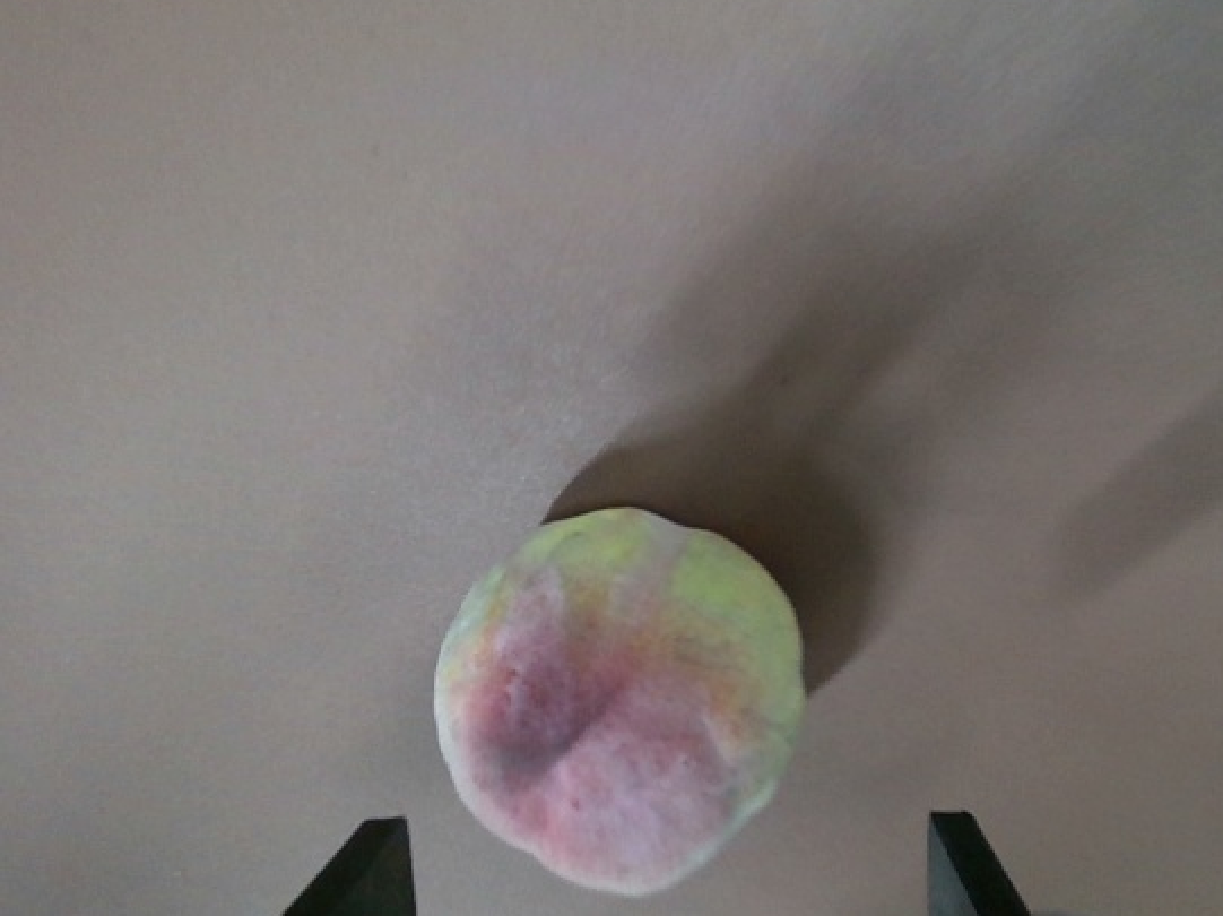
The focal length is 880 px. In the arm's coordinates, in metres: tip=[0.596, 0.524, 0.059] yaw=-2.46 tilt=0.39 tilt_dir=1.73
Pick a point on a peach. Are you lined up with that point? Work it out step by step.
Peach: pixel (620, 704)
Going straight down, the gripper lands at: (671, 831)
Error right in the image: about -0.010 m
Error up in the image: about 0.026 m
Image right, in the arm's axes = (cos(yaw), sin(yaw)) = (cos(-2.46), sin(-2.46)) = (-0.777, -0.630)
Image up, in the arm's axes = (-sin(yaw), cos(yaw)) = (0.630, -0.777)
Move = error right * image right + error up * image up = -0.010 * (-0.777, -0.630) + 0.026 * (0.630, -0.777) = (0.024, -0.014) m
Goal = tip + move = (0.596, 0.524) + (0.024, -0.014) = (0.620, 0.510) m
Distance to move = sqrt(0.024^2 + (-0.014)^2) = 0.028 m
Lined up (within 0.02 m)? 0.028 >= 0.02, so no
